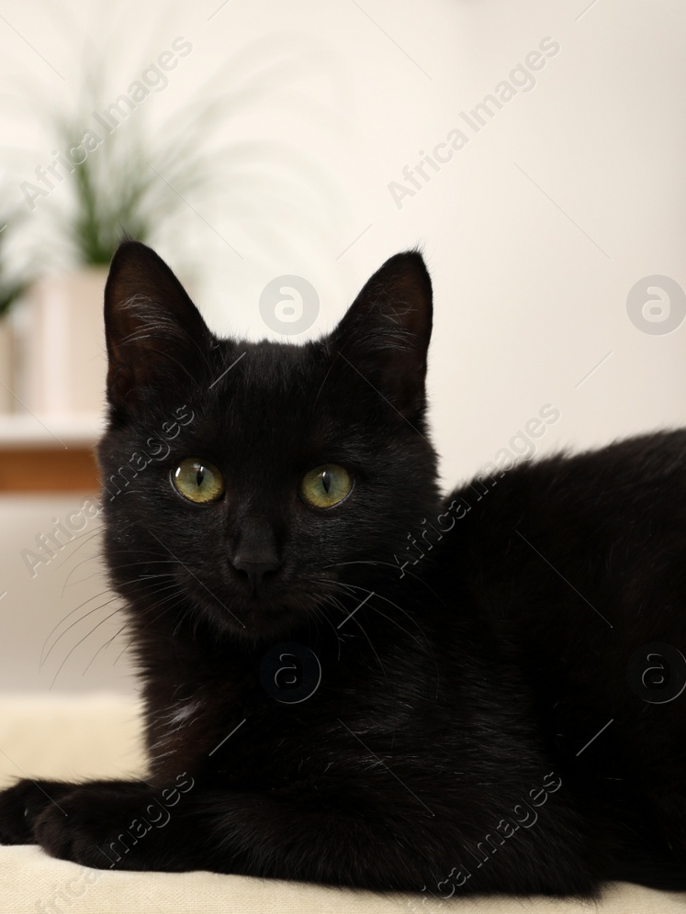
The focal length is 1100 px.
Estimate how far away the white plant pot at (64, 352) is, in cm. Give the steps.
Endpoints: (67, 272), (66, 416)
Real span ≈ 29.2 cm
Span in pixels = √((67 − 66)² + (416 − 272)²) = 144 px
Distance from the camera = focal length × real span / span in pixels = 1100 × 29.2 / 144 = 223.1 cm
